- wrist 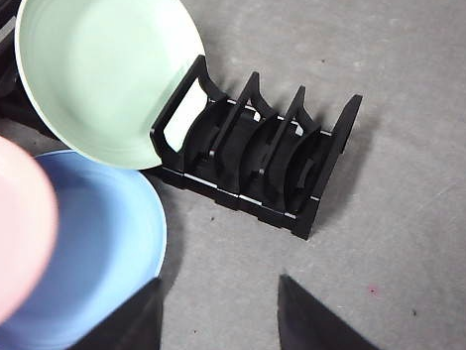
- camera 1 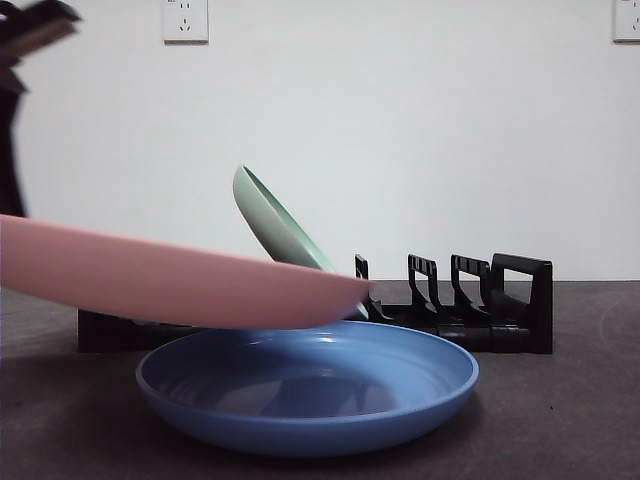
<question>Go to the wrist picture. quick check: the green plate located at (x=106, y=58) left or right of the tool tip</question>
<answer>Left.</answer>
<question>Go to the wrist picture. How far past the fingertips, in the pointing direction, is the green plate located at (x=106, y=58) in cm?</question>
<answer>35 cm.</answer>
